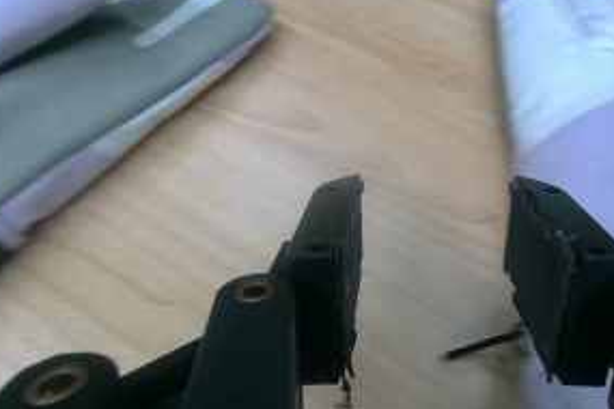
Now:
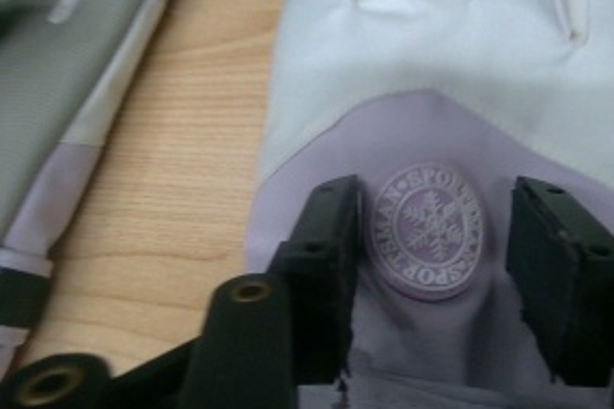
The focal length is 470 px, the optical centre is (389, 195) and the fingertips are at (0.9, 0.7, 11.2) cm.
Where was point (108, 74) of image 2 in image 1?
[158, 105]
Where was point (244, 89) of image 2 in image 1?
[256, 168]
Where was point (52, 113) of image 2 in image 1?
[95, 119]
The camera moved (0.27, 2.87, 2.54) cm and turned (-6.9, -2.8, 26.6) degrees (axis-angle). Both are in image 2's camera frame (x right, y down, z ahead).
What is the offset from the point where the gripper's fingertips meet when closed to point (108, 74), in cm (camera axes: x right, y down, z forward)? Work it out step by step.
Same point in image 1: (158, 105)
Lens distortion: small
Without the rotation = (158, 105) rotated by (6.9, 2.8, -26.6) degrees = (153, 158)
Shift in y = 158 - 74 = 84 px
Pixels from centre = 158 - 195 = -37 px
Depth = (focal length · move down - pixels from centre · move ahead) / shift = (470 · 2.87 - (-37) · 2.54) / 84 = (1348.9 - (-93.98)) / 84 = 1442.88 / 84 = 17.2 cm
Right of the camera = (x - centre x) · depth / focal length = (108 - 389) · 17.2 / 470 = -10.3 cm
Down from the camera = (y - centre y) · depth / focal length = (74 - 195) · 17.2 / 470 = -4.4 cm
From the fingertips = (right, down, depth) - fingertips = (-10.3, -4.4, 17.2) - (0.9, 0.7, 11.2) = (-11.2, -5.1, 6.0) cm
Is that point where the fingertips would close? no
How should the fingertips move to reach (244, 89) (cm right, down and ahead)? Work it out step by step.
Same point in image 1: (256, 168)
Lens distortion: small
Without the rotation = (256, 168) rotated by (6.9, 2.8, -26.6) degrees = (268, 171)
Shift in y = 171 - 89 = 82 px
Pixels from centre = 171 - 195 = -24 px
Depth = (focal length · move down - pixels from centre · move ahead) / shift = (470 · 2.87 - (-24) · 2.54) / 82 = (1348.9 - (-60.96)) / 82 = 1409.86 / 82 = 17.2 cm
Right of the camera = (x - centre x) · depth / focal length = (244 - 389) · 17.2 / 470 = -5.3 cm
Down from the camera = (y - centre y) · depth / focal length = (89 - 195) · 17.2 / 470 = -3.9 cm
From the fingertips = (right, down, depth) - fingertips = (-5.3, -3.9, 17.2) - (0.9, 0.7, 11.2) = (-6.2, -4.6, 6.0) cm
Is that point where the fingertips would close? no
